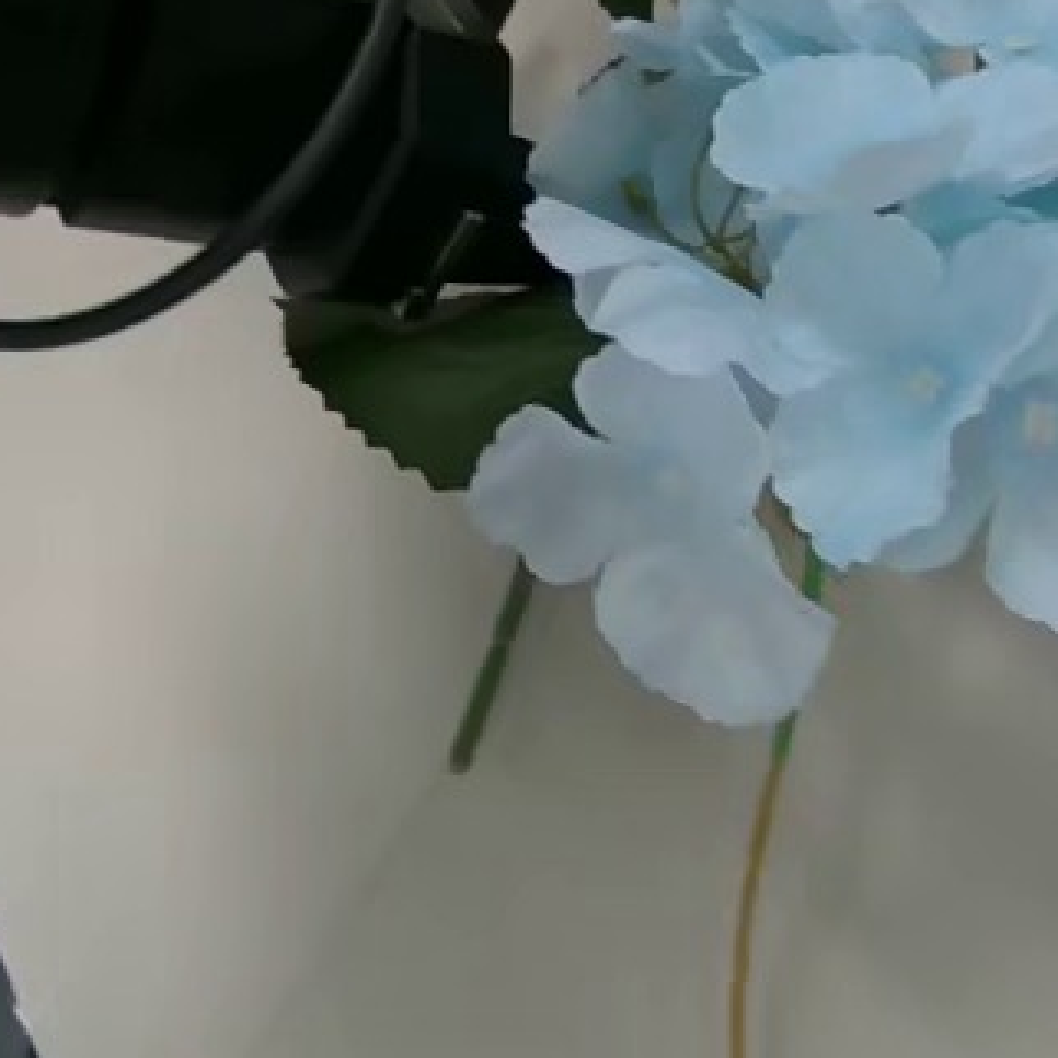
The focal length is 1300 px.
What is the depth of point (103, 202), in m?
0.23
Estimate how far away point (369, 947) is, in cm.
33.5
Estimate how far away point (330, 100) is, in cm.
23.3
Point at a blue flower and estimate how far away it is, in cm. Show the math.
Location: (665, 507)
Edge pixels: (574, 427), (824, 660)
Span in the image = √((824 − 574)² + (660 − 427)²) = 342 px
True span ≈ 5.0 cm
Depth = focal length × true span ÷ span in the image = 1300 × 5.0 ÷ 342 = 19.0 cm
